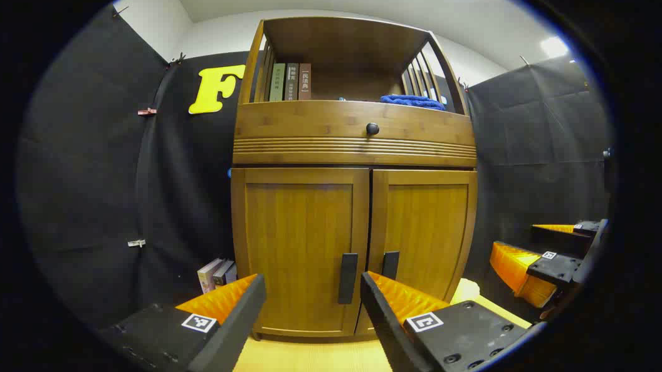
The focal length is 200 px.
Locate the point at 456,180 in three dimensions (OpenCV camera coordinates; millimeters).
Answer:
(292, -13, 399)

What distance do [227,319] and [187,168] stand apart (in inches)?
35.68

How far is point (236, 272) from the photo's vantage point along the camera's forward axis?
0.531m

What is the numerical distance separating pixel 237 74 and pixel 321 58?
43.6 centimetres

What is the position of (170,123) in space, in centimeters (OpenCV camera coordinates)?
(-76.3, -34.1, 69.2)

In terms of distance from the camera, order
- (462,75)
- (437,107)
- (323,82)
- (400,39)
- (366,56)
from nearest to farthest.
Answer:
(437,107) → (400,39) → (366,56) → (323,82) → (462,75)

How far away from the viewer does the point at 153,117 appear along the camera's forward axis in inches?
25.29

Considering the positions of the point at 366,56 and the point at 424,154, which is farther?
the point at 366,56

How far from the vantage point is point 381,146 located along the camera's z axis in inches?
15.39

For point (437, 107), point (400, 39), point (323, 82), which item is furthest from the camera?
point (323, 82)

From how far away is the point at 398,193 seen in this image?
0.396 metres

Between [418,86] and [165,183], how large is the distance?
47.37 inches

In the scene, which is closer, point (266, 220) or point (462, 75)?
point (266, 220)

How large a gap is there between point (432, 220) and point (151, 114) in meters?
1.233

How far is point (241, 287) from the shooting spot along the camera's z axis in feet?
0.373

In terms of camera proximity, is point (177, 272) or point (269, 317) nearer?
point (269, 317)

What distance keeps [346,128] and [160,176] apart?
34.99 inches

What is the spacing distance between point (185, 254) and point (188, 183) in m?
0.408

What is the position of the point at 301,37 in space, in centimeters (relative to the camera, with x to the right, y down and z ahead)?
(-8.8, -60.2, 52.5)

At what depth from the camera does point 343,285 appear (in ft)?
1.183

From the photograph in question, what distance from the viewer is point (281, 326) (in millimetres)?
400

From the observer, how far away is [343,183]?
392mm

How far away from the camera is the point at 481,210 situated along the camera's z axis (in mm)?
1004
